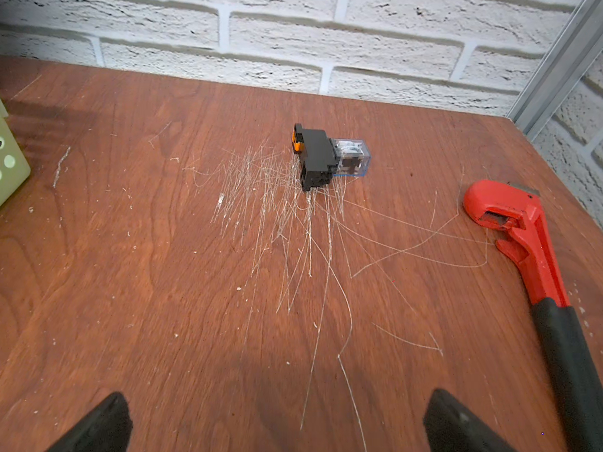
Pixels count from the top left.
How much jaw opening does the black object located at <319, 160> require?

3.4 cm

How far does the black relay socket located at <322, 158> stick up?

1.8 cm

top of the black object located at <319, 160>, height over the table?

1.7 cm

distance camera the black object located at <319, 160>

26.9 cm

